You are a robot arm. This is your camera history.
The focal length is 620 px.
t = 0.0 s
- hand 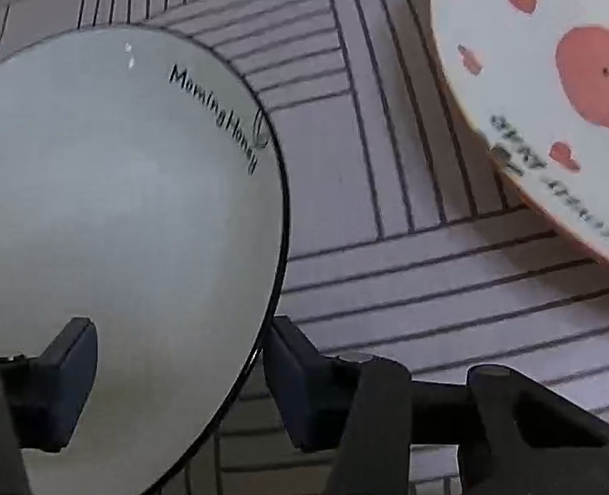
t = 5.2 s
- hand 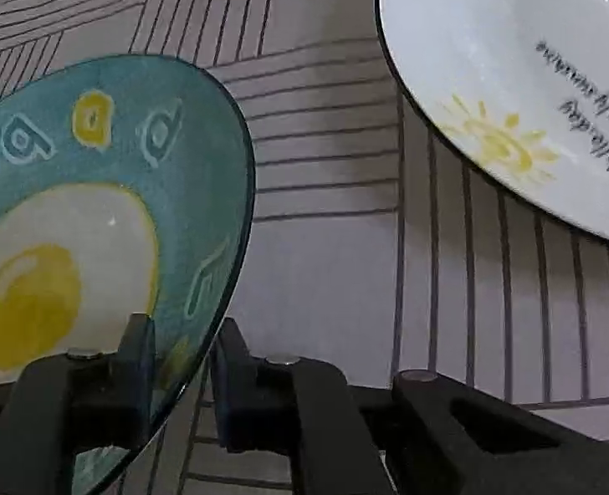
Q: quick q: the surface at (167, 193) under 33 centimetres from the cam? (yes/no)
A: Yes.
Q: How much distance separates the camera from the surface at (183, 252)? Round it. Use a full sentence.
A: Along the camera's viewing axis, the surface at (183, 252) is 18 centimetres out.
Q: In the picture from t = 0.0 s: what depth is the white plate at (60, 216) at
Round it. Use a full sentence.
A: Looking through the camera, the white plate at (60, 216) is about 24 centimetres away.
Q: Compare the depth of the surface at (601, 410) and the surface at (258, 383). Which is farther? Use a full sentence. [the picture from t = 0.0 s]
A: Between the surface at (601, 410) and the surface at (258, 383), the more distant from the lens is the surface at (258, 383).
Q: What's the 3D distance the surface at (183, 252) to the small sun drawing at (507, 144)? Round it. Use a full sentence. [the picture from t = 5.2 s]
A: Taking depth into account, the surface at (183, 252) and the small sun drawing at (507, 144) are 10 centimetres apart.
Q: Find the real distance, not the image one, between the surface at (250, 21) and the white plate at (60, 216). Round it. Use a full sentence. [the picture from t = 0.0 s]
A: The surface at (250, 21) and the white plate at (60, 216) are 12 centimetres apart.
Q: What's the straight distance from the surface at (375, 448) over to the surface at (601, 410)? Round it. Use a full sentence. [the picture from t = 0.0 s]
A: In the real scene, the surface at (375, 448) and the surface at (601, 410) are separated by 12 centimetres, point to point.
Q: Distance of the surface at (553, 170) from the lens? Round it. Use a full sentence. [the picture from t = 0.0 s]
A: The surface at (553, 170) sits 18 centimetres from the camera.
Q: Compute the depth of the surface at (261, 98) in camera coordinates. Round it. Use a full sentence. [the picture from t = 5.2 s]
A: From where the picture was taken, the surface at (261, 98) is about 23 centimetres away.
